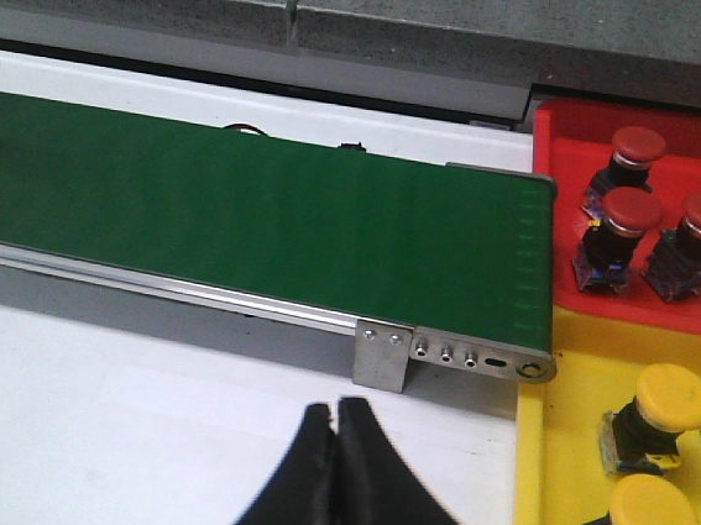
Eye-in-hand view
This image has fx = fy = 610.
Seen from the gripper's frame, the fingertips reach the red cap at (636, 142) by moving 0.22 m to the right, 0.01 m up and 0.36 m forward.
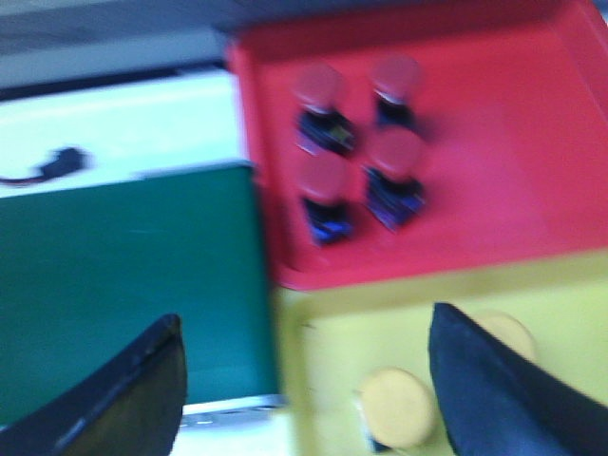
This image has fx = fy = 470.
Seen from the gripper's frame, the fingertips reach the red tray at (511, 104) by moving 0.18 m to the right, 0.02 m up and 0.33 m forward.
